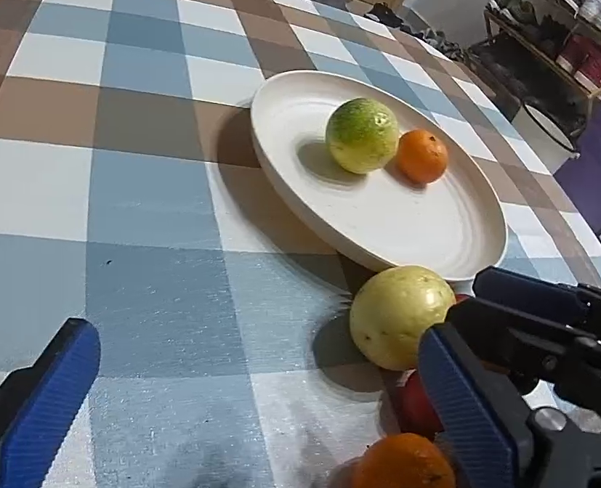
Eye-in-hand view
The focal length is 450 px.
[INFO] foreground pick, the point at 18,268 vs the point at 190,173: the point at 18,268
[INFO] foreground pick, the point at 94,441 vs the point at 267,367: the point at 94,441
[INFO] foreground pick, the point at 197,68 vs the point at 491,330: the point at 491,330
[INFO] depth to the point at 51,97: 29 cm
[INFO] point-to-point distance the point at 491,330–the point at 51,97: 33 cm
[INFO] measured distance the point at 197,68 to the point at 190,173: 15 cm
